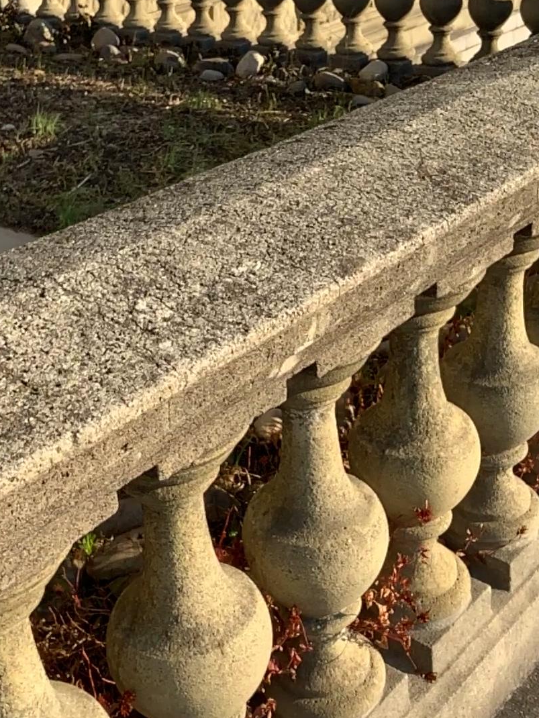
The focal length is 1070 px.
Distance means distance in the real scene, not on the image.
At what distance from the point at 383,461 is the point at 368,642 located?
1.02ft

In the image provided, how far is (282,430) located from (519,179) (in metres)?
0.44

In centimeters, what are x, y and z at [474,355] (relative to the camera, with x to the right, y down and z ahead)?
(35, -1, 184)

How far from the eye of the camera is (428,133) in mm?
1326

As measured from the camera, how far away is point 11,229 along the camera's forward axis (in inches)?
131

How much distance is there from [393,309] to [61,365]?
0.50 metres

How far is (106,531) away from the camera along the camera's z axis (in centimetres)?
150

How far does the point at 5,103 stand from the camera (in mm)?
4533

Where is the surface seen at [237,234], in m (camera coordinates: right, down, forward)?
(-0.03, -0.13, 1.11)

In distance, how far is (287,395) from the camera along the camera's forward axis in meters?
1.35

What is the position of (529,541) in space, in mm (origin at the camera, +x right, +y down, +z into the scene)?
(470, 329, 1931)

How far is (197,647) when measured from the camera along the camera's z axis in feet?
4.13

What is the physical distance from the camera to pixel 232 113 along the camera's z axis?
13.6 ft

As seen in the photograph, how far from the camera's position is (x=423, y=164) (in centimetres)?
126

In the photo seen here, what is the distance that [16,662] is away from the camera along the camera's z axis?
3.53ft
